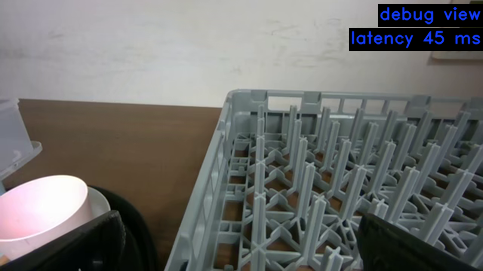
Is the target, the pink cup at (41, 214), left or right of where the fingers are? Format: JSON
{"result": "left"}
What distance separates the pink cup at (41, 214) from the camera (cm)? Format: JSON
{"result_cm": 21.9}
